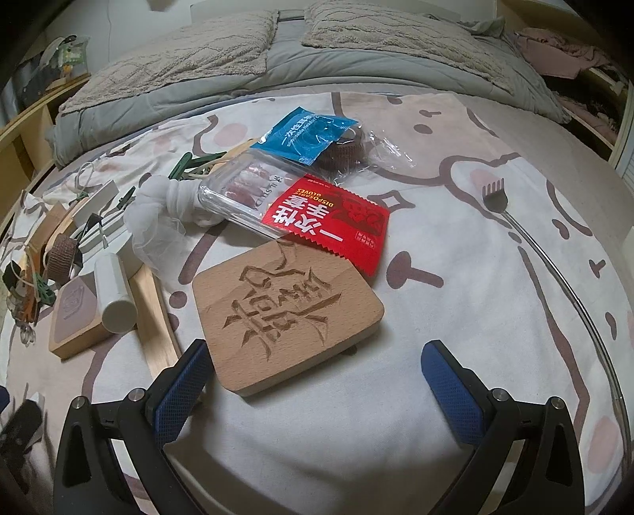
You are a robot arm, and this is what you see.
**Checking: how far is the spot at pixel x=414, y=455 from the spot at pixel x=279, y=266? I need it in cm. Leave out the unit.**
10.1

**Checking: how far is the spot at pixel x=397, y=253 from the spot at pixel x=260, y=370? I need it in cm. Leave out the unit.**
9.4

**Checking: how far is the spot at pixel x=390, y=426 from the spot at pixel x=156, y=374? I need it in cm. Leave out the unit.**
10.9

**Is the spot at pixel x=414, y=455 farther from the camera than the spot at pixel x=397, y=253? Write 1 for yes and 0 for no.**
0

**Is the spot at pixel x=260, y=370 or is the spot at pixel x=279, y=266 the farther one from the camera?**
spot at pixel x=279, y=266

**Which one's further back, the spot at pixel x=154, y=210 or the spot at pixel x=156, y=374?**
spot at pixel x=154, y=210

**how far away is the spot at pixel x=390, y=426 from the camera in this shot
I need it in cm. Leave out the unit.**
7.9

